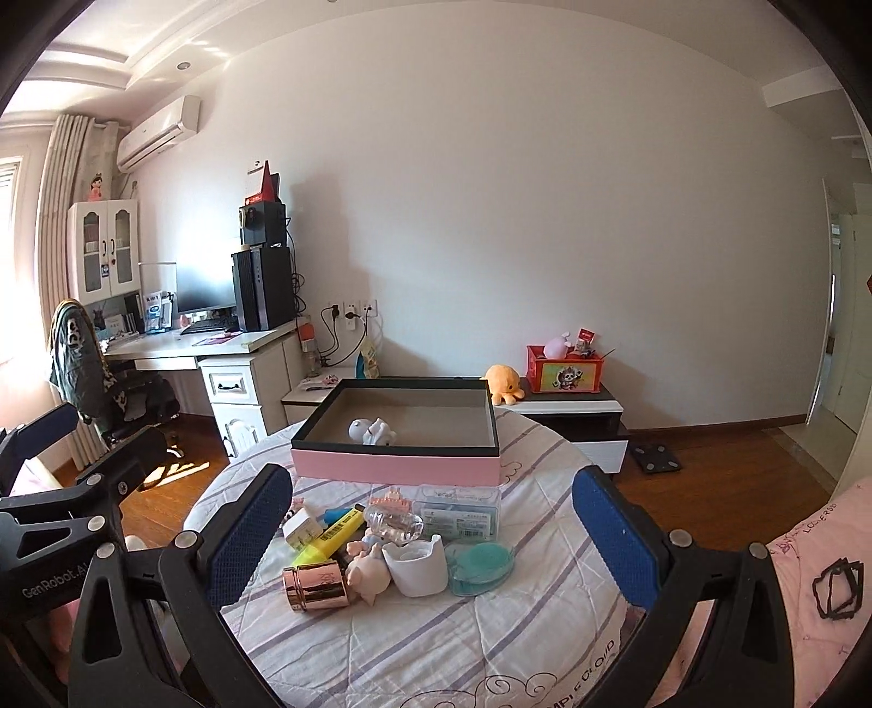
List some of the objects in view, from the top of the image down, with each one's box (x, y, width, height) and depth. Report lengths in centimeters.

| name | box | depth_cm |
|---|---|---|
| black computer tower | [240, 202, 47, 44] | 124.8 |
| computer monitor | [175, 234, 65, 80] | 148.2 |
| black computer tower | [233, 247, 64, 85] | 127.4 |
| red storage box | [526, 346, 77, 47] | 138.8 |
| orange octopus plush | [481, 364, 44, 42] | 134.8 |
| pink box | [292, 378, 209, 108] | 56.2 |
| white animal figurine | [349, 418, 48, 27] | 48.1 |
| clear plastic box | [413, 485, 88, 57] | 31.6 |
| yellow highlighter | [290, 504, 75, 63] | 28.8 |
| small white box | [282, 506, 42, 46] | 30.0 |
| white plastic holder | [383, 534, 65, 63] | 25.7 |
| white animal figurine | [346, 544, 45, 62] | 24.9 |
| rose gold metallic cup | [283, 561, 66, 51] | 23.3 |

